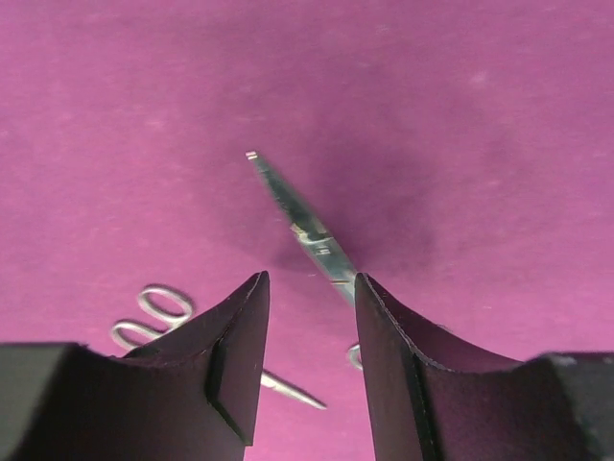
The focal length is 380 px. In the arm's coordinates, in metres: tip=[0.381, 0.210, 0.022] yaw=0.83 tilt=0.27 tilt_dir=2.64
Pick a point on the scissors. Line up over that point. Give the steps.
Scissors: at (314, 237)
Where the gripper would land: (313, 265)
Error right in the picture: about 0.001 m
Error up in the picture: about 0.016 m
Picture right, in the arm's axes = (cos(yaw), sin(yaw)) = (cos(0.83), sin(0.83)) = (0.675, 0.738)
Picture up, in the arm's axes = (-sin(yaw), cos(yaw)) = (-0.738, 0.675)
Move = error right * picture right + error up * picture up = 0.001 * (0.675, 0.738) + 0.016 * (-0.738, 0.675) = (-0.011, 0.012) m
Target = tip + move = (0.381, 0.210) + (-0.011, 0.012) = (0.370, 0.222) m
Distance to move = sqrt((-0.011)^2 + 0.012^2) = 0.016 m
Already lined up (within 0.02 m)? 0.016 < 0.02, so yes
